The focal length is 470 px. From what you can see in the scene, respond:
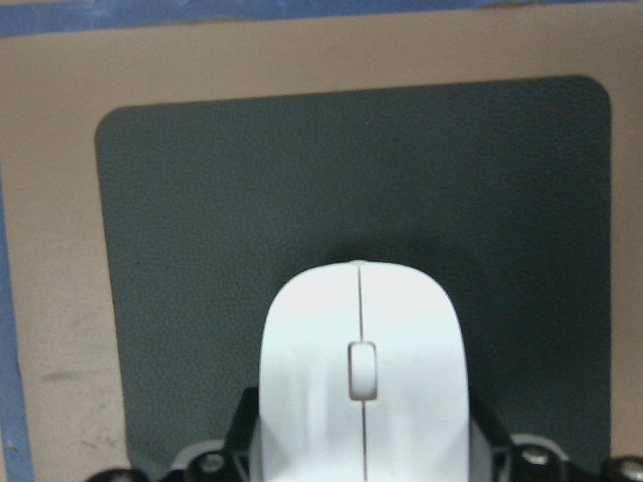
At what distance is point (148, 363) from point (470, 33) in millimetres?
151

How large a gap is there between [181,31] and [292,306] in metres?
0.10

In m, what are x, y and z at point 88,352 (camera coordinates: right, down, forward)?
(-0.081, 0.038, 0.160)

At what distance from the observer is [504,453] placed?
4.42 inches

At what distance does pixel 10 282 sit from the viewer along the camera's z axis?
0.16 metres

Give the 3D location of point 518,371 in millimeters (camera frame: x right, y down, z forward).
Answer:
(65, 43, 155)

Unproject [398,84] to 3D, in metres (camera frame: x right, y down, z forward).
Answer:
(0.024, -0.050, 0.149)

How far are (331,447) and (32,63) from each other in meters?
0.15

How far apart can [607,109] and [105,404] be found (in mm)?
193

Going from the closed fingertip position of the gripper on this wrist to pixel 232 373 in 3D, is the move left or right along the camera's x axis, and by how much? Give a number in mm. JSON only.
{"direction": "left", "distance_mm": 43}

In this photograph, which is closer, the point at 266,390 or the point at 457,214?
the point at 266,390

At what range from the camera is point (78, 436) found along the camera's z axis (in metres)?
0.16

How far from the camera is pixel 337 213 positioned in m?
0.15

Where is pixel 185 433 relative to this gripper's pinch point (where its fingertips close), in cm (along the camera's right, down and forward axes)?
(-6.0, 0.9, 0.1)

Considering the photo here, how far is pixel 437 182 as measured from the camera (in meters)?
0.15

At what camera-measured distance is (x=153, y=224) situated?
155mm

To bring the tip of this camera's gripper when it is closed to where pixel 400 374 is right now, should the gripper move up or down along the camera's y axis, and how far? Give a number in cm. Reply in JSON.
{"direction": "up", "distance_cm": 2.1}

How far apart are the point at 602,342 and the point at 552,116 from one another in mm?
76

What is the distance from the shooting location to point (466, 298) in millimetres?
154

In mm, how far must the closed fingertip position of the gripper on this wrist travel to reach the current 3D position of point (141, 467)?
79

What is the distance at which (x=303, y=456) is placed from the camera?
0.427ft

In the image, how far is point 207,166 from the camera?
0.502 ft

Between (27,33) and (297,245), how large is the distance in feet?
0.37

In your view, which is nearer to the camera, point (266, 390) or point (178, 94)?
point (266, 390)
